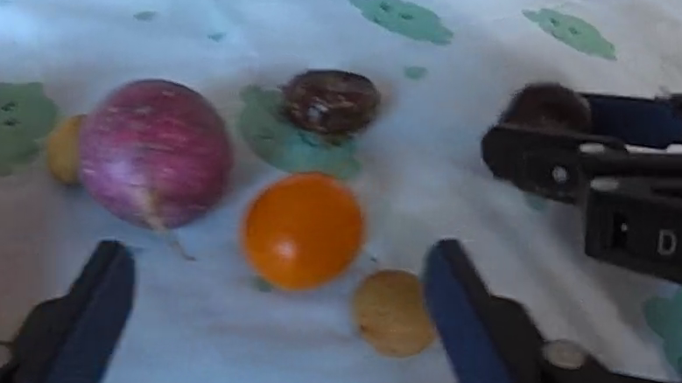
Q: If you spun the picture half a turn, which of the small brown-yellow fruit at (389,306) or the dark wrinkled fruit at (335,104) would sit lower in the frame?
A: The dark wrinkled fruit
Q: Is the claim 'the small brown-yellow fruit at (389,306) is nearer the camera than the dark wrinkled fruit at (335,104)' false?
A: No
